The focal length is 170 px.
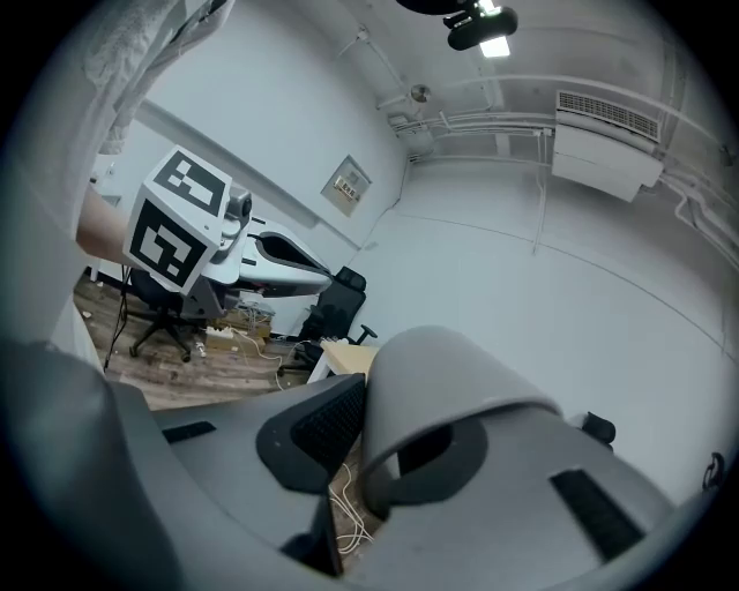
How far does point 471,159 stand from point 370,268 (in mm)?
1815

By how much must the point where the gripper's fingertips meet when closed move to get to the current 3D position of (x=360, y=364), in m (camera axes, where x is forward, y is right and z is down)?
(0.604, -0.042, 0.255)

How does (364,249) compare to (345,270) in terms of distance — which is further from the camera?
(364,249)

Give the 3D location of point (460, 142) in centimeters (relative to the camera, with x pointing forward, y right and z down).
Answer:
(154.9, 103.4, -176.5)

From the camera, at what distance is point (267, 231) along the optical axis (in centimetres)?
16.1

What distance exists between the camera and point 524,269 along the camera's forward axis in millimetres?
1117

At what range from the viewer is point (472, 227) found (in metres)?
1.48

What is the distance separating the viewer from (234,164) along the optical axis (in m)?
1.02

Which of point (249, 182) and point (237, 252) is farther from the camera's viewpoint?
point (249, 182)

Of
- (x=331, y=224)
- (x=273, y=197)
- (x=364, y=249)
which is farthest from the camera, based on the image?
(x=364, y=249)

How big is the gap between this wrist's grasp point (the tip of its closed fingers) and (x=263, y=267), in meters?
0.12

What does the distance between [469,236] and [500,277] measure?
49.6 cm

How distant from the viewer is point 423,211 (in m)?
1.88

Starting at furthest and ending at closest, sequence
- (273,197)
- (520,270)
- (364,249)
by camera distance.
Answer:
(364,249) > (273,197) > (520,270)

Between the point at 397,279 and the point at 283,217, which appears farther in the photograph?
the point at 397,279

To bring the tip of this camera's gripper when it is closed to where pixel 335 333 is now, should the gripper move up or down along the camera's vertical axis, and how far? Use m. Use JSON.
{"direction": "down", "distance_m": 0.324}

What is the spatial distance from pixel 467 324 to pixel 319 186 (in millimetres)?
1837

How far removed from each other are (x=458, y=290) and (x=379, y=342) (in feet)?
2.97

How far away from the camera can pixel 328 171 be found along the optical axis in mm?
1505

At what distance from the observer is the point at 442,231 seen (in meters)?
1.66

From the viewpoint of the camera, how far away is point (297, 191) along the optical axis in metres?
1.41

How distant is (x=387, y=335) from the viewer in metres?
1.69

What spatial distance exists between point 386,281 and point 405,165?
1.63 meters

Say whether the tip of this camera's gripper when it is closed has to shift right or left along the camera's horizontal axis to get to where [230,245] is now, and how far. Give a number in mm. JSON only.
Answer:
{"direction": "left", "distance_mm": 113}

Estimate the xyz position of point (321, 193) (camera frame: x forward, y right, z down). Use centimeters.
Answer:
(156.3, -50.4, -98.2)

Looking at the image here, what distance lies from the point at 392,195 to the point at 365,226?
58.1cm

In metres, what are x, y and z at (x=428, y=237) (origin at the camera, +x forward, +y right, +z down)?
(1.736, 0.593, -0.576)
